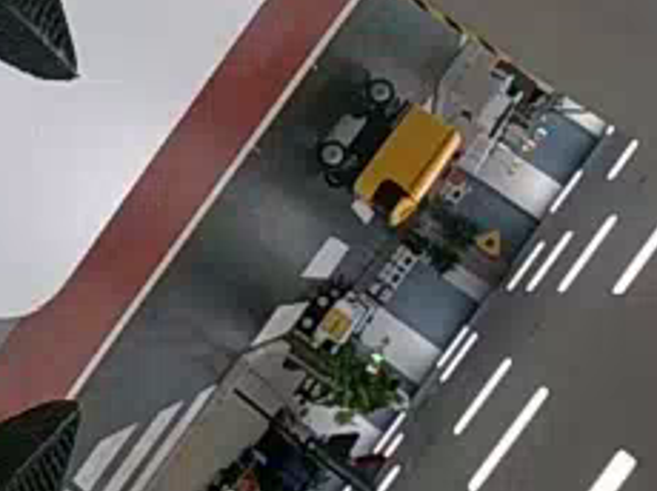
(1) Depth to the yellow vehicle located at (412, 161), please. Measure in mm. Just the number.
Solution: 4079
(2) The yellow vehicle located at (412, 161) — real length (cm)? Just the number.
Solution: 71.5
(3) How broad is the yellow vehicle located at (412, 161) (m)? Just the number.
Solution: 0.416
